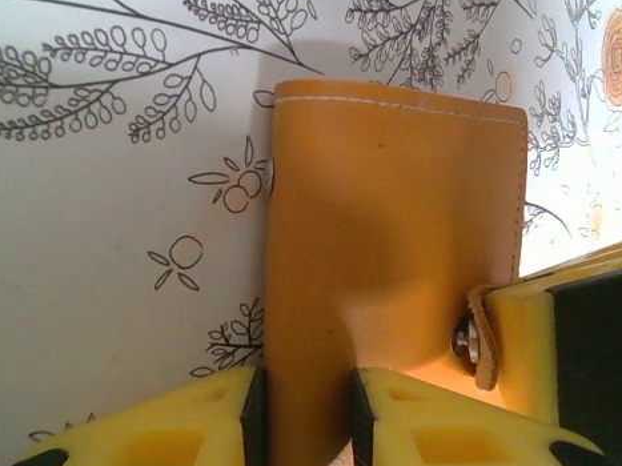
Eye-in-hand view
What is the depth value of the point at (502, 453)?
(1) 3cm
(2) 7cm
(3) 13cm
(2) 7cm
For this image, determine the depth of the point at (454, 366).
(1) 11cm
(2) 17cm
(1) 11cm
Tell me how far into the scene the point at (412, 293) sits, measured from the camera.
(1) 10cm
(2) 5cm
(1) 10cm
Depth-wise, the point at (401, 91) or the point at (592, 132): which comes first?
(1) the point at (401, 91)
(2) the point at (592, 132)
(1) the point at (401, 91)
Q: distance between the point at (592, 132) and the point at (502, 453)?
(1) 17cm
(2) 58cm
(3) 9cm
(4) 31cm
(1) 17cm
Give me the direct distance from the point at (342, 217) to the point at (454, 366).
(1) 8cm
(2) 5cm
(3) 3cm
(2) 5cm
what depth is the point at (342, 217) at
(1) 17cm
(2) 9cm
(2) 9cm
